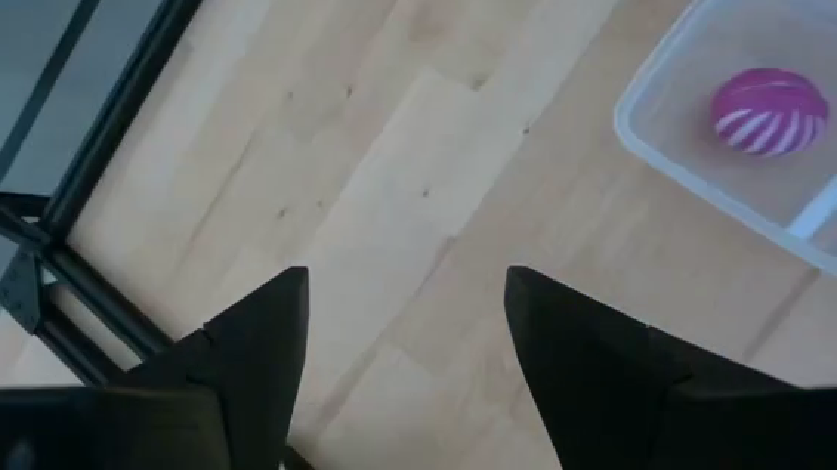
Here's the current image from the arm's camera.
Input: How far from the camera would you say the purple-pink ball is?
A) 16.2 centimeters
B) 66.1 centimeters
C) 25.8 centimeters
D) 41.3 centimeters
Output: C
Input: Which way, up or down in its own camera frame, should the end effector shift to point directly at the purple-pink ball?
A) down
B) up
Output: B
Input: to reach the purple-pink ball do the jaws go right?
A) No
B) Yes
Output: B
